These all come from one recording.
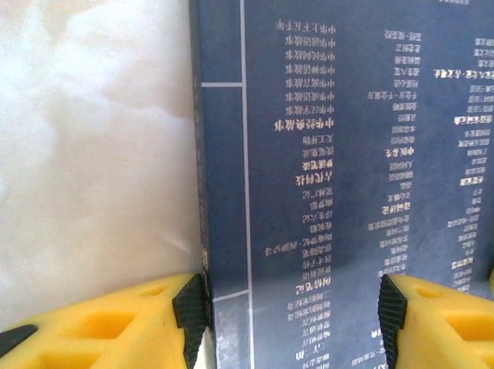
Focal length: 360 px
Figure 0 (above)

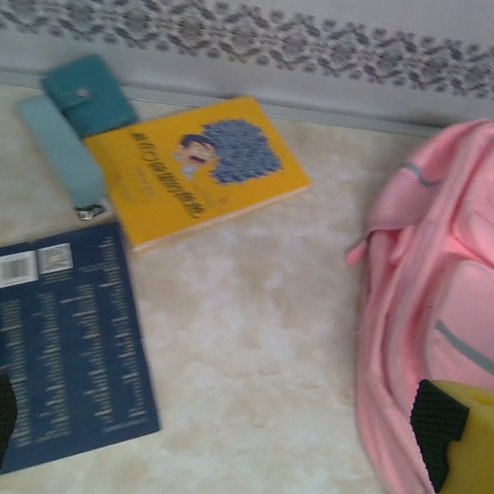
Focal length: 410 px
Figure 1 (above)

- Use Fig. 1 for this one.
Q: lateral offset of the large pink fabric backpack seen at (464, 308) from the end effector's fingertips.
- 21.8 cm to the right.
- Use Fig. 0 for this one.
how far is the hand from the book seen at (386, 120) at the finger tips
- 5.2 cm.
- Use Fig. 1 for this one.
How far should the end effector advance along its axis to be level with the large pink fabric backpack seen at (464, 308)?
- 22.5 cm.
